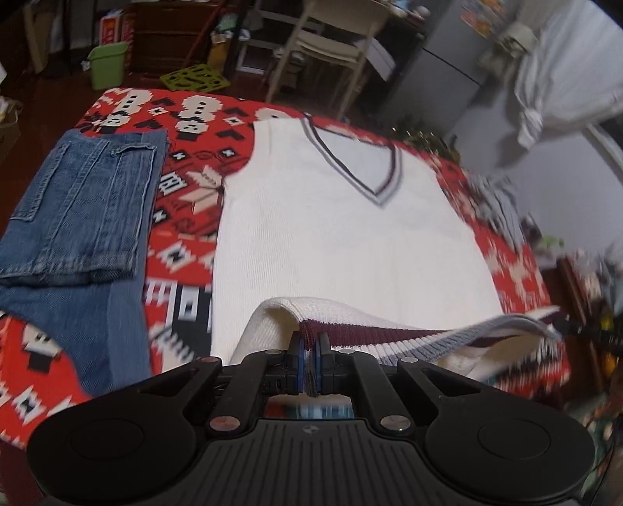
I want the depth gap: how far behind the spot at pixel x=118, y=218 is the spot at pixel x=96, y=94 (meters)? Roughly is fine. Number only. 0.80
In this picture, how far from the camera is the spot at pixel x=152, y=150 (meters)? Roughly is fine. Number only. 0.28
Please report how much more distance separates the camera from the spot at pixel x=478, y=56 than from the spot at pixel x=152, y=404. Measure in meters. Roughly is fine. Number only. 1.06
